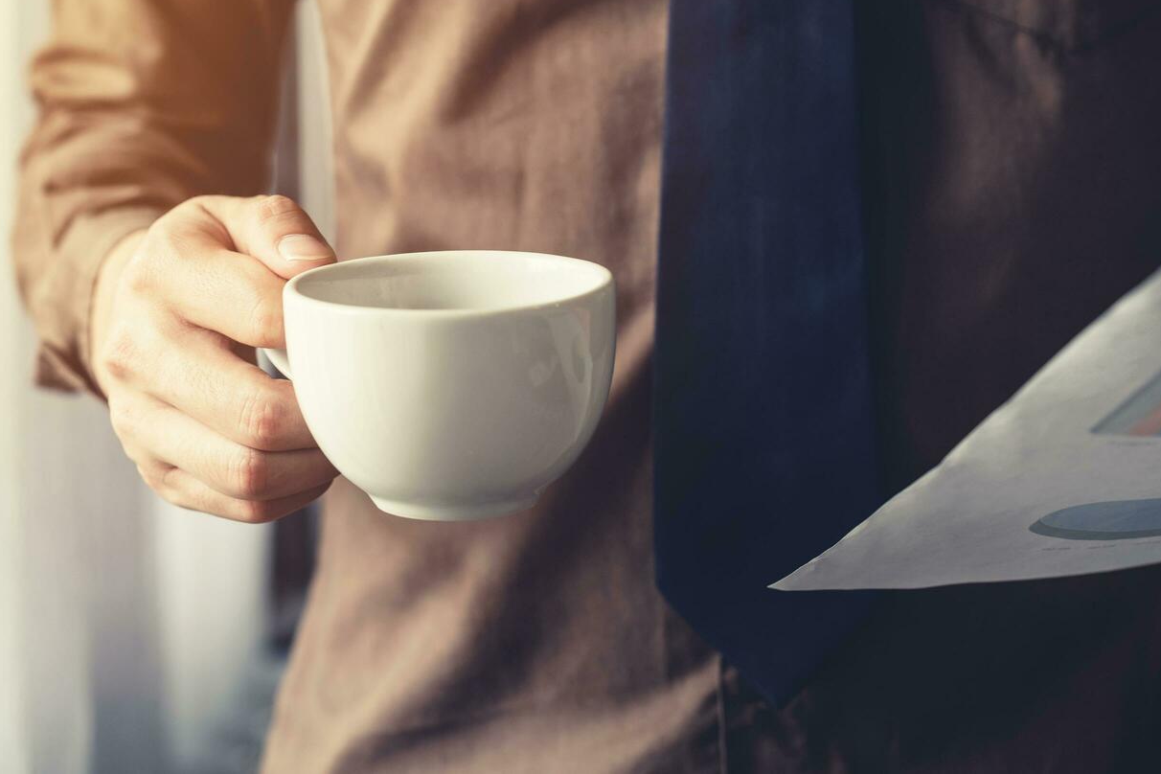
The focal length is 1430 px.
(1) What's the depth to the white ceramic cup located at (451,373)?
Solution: around 40.4 centimeters
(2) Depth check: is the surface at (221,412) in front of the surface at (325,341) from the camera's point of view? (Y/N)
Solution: N
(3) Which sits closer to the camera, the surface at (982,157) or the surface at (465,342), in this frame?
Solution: the surface at (465,342)
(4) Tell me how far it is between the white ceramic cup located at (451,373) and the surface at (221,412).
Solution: around 11.8 centimeters
